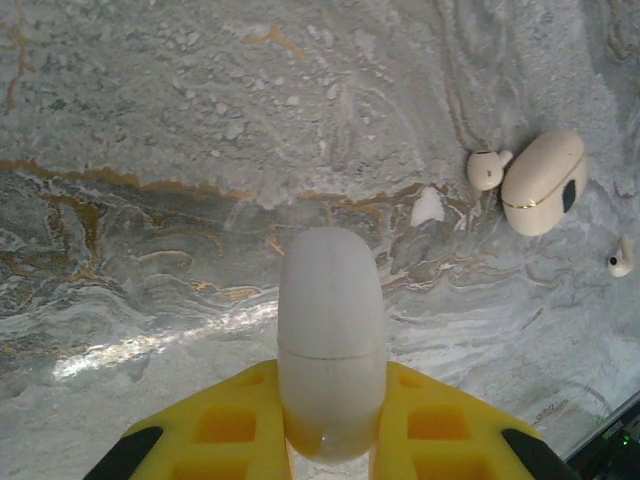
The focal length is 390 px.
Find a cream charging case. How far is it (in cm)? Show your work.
Location: (545, 180)
Endpoints: (510, 223), (580, 138)
Span in the image = √((580 - 510)² + (223 - 138)²) = 110 px
Physical span ≈ 5.3 cm
Distance = focal length · physical span / span in the image = 390 · 5.3 / 110 = 18.8 cm
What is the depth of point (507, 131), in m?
0.20
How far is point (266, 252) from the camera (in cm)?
14.1
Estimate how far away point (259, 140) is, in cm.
12.7
